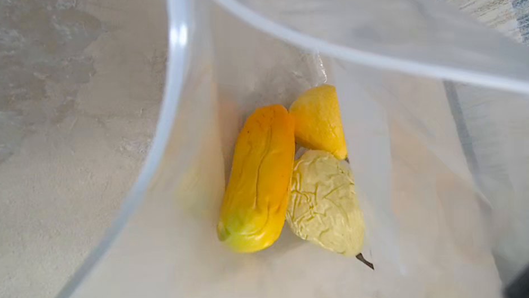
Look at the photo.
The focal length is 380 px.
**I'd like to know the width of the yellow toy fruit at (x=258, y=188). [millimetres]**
42 mm

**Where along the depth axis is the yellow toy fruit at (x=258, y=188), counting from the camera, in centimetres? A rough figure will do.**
25 cm

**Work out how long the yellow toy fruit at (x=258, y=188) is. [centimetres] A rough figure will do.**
10 cm

